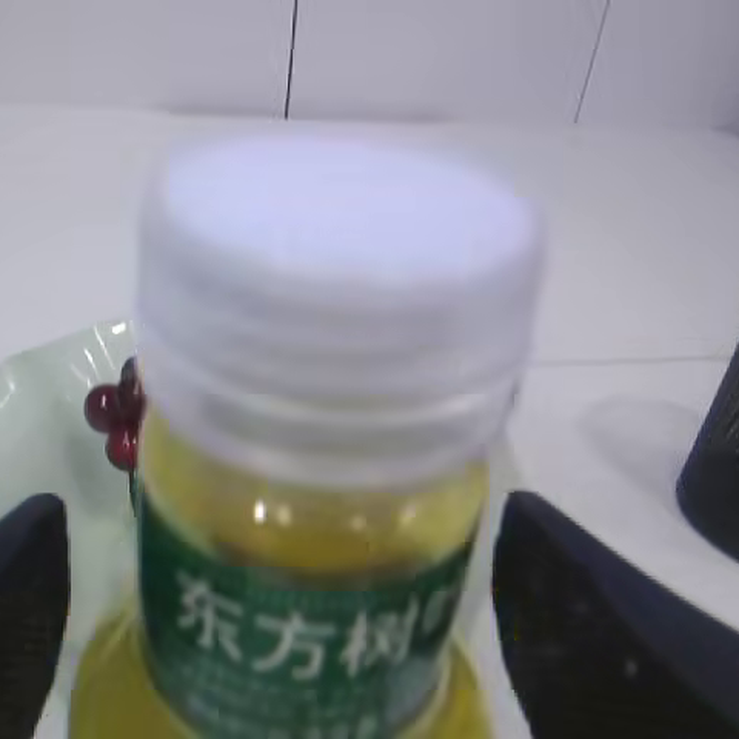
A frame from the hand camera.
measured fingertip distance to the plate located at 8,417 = 8.3 inches
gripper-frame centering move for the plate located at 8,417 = left by 4.2 inches, down by 2.5 inches
